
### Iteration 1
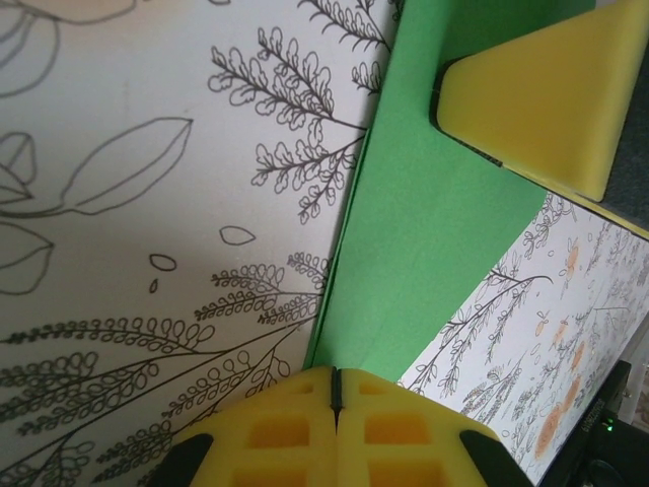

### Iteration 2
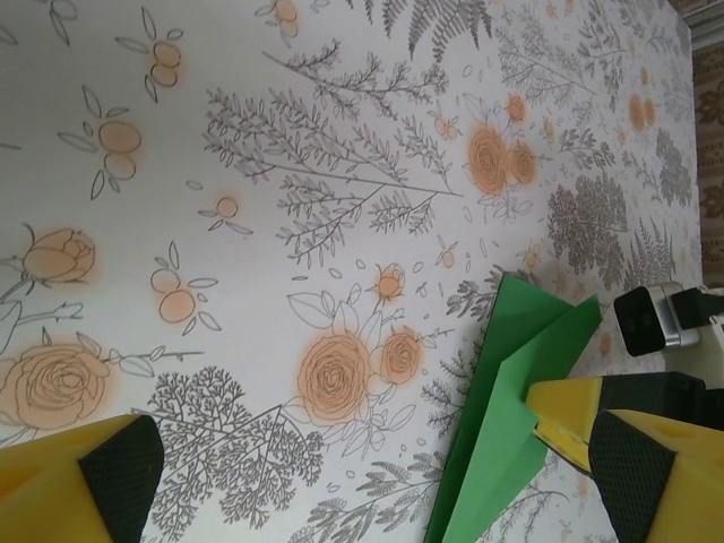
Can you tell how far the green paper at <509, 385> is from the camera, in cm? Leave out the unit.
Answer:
25.3
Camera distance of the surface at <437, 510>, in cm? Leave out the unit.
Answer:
23.8
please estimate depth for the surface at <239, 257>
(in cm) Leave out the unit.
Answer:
17.5
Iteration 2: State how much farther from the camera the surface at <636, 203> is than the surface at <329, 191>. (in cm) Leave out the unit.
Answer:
24.0
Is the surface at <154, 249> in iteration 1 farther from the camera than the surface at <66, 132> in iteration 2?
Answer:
No
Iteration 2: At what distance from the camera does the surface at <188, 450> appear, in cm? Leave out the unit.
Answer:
16.0
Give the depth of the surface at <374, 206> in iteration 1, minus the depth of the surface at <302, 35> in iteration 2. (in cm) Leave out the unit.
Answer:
-10.8
